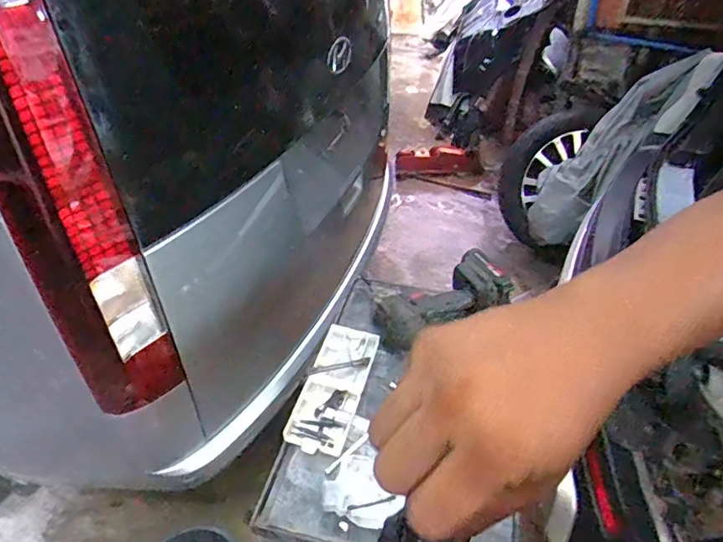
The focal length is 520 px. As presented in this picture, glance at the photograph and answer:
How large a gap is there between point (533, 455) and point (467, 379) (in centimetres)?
4.3

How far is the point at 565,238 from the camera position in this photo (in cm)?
219.1

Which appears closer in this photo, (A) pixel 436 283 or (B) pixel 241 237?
(B) pixel 241 237

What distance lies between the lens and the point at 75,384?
1042mm

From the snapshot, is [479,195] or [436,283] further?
[479,195]

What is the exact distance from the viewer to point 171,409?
1.206 meters

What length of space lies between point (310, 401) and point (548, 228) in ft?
5.504

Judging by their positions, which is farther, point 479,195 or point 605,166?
point 479,195

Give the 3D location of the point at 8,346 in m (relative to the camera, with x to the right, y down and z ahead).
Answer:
(-0.663, 0.141, 0.976)

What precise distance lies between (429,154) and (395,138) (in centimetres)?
21.4

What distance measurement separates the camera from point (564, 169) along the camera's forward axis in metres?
2.164

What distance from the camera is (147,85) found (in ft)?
4.237

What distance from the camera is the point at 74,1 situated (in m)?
1.094

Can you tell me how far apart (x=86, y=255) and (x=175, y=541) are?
0.820 meters

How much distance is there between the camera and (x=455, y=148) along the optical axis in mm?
2844

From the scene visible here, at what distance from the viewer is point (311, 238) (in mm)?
1556

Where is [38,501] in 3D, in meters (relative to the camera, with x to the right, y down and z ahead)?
(-0.952, 0.679, 1.527)

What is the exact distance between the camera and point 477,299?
2.937 ft

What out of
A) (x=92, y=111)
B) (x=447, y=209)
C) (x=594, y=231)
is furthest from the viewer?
(x=447, y=209)

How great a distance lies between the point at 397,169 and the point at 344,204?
4.625ft

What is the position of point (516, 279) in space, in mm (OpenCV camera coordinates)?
(750, 43, 2505)

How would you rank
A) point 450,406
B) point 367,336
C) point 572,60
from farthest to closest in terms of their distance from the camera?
point 572,60, point 367,336, point 450,406

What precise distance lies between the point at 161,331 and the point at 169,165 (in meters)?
0.554
